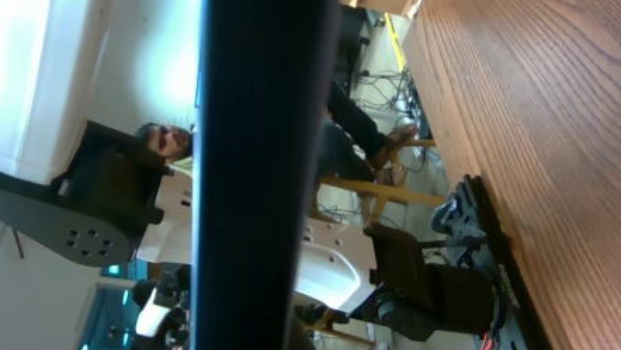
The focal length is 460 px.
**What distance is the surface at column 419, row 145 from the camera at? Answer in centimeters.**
247.5 centimeters.

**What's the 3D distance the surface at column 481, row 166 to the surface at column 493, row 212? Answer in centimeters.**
6.4 centimeters.

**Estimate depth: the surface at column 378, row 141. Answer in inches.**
91.5 inches.

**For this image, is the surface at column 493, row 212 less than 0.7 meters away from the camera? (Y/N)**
Y.

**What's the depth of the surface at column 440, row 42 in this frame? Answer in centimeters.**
69.9 centimeters.

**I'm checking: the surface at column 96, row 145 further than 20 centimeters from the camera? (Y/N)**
Y.

